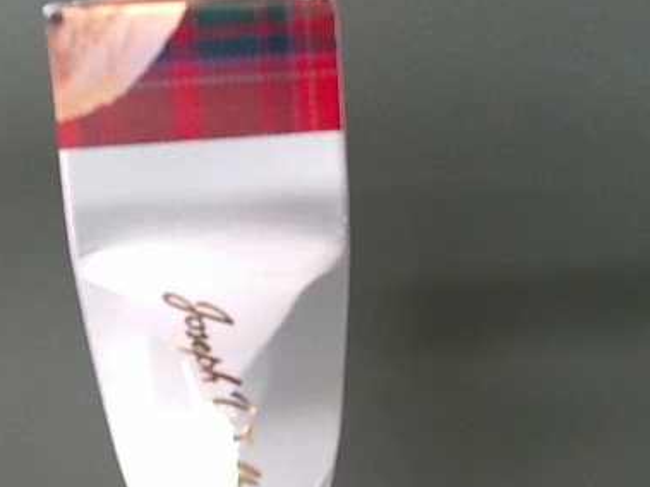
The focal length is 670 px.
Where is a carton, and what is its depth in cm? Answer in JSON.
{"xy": [215, 340], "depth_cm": 9.7}
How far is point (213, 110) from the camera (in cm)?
9.6
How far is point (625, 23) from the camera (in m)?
0.294
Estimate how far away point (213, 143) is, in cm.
9.7
